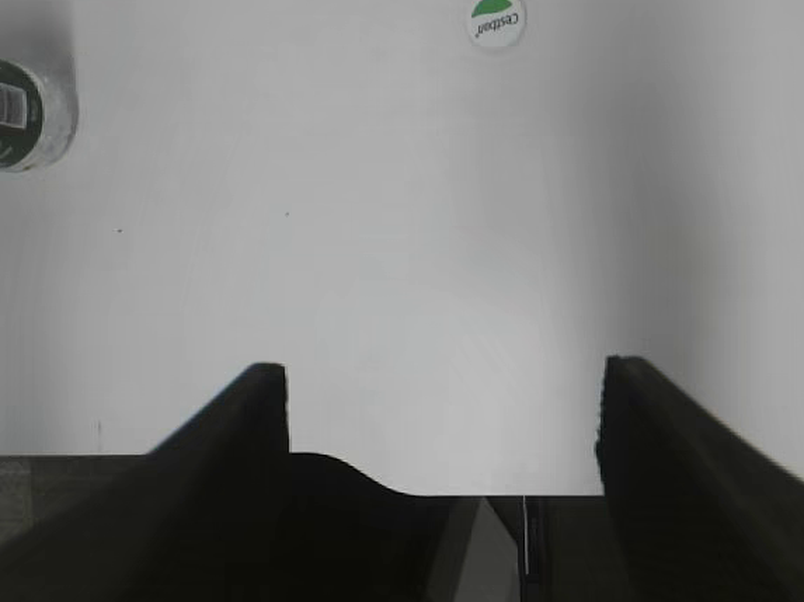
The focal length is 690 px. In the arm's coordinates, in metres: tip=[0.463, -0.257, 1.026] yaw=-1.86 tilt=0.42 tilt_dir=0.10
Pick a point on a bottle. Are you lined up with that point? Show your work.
Bottle: pixel (32, 112)
Where the gripper would land: (514, 297)
Offset right in the picture ≈ -0.246 m
Offset up in the picture ≈ 0.096 m
Picture right, in the arm's axes = (cos(yaw), sin(yaw)) = (cos(-1.86), sin(-1.86)) = (-0.285, -0.958)
Picture up, in the arm's axes = (-sin(yaw), cos(yaw)) = (0.958, -0.285)
Move = offset right × picture right + offset up × picture up = -0.246 × (-0.285, -0.958) + 0.096 × (0.958, -0.285) = (0.162, 0.208) m
Goal = tip + move = (0.463, -0.257) + (0.162, 0.208) = (0.625, -0.049) m
Length of the move = √(0.162² + 0.208²) = 0.264 m
Lined up (within 0.02 m)? 0.264 ≥ 0.02, so no
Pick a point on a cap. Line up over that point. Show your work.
Cap: pixel (497, 20)
Where the gripper would land: (514, 297)
Offset right in the picture ≈ -0.008 m
Offset up in the picture ≈ 0.143 m
Picture right, in the arm's axes = (cos(yaw), sin(yaw)) = (cos(-1.86), sin(-1.86)) = (-0.285, -0.958)
Picture up, in the arm's axes = (-sin(yaw), cos(yaw)) = (0.958, -0.285)
Move = offset right × picture right + offset up × picture up = -0.008 × (-0.285, -0.958) + 0.143 × (0.958, -0.285) = (0.139, -0.033) m
Goal = tip + move = (0.463, -0.257) + (0.139, -0.033) = (0.602, -0.290) m
Length of the move = √(0.139² + (-0.033)²) = 0.143 m
Already lined up (within 0.02 m)? 0.143 ≥ 0.02, so no
